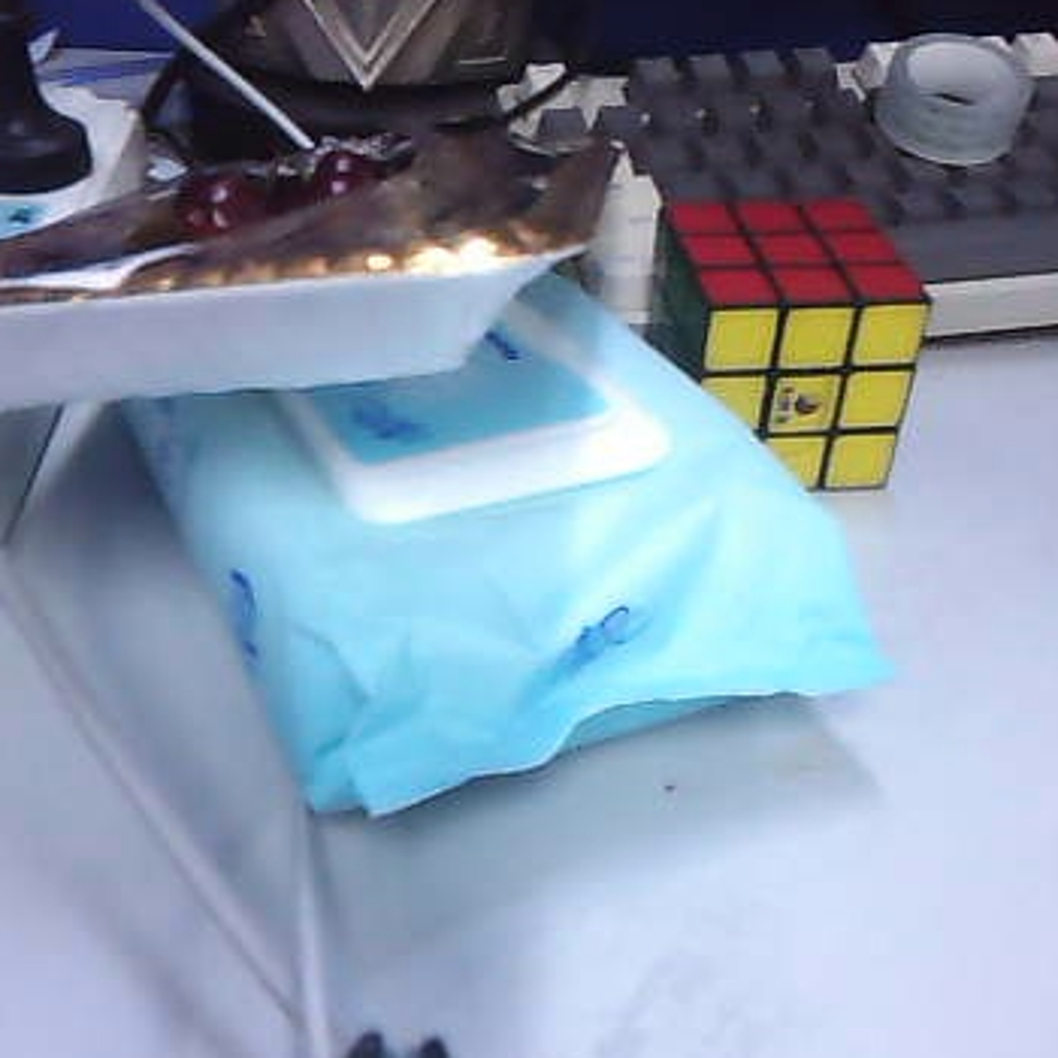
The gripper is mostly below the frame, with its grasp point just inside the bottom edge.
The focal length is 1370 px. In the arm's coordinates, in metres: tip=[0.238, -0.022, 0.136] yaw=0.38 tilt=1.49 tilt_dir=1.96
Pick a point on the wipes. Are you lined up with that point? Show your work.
Wipes: pixel (554, 603)
Spot straight below the gripper: below the picture
Gap right in the picture ≈ 0.011 m
Gap up in the picture ≈ 0.138 m
Picture right, in the arm's axes = (cos(yaw), sin(yaw)) = (cos(0.38), sin(0.38)) = (0.929, 0.371)
Picture up, in the arm's axes = (-sin(yaw), cos(yaw)) = (-0.371, 0.929)
Move = gap right * picture right + gap up * picture up = 0.011 * (0.929, 0.371) + 0.138 * (-0.371, 0.929) = (-0.041, 0.132) m
Target = tip + move = (0.238, -0.022) + (-0.041, 0.132) = (0.197, 0.110) m
Length of the move = sqrt((-0.041)^2 + 0.132^2) = 0.138 m
Lined up (within 0.02 m)? 0.138 >= 0.02, so no
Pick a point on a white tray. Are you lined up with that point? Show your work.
White tray: pixel (194, 303)
Spot straight below the gripper: below the picture
Gap right in the picture ≈ -0.044 m
Gap up in the picture ≈ 0.132 m
Picture right, in the arm's axes = (cos(yaw), sin(yaw)) = (cos(0.38), sin(0.38)) = (0.929, 0.371)
Picture up, in the arm's axes = (-sin(yaw), cos(yaw)) = (-0.371, 0.929)
Move = gap right * picture right + gap up * picture up = -0.044 * (0.929, 0.371) + 0.132 * (-0.371, 0.929) = (-0.090, 0.106) m
Target = tip + move = (0.238, -0.022) + (-0.090, 0.106) = (0.148, 0.084) m
Length of the move = sqrt((-0.090)^2 + 0.106^2) = 0.139 m
Lined up (within 0.02 m)? 0.139 >= 0.02, so no
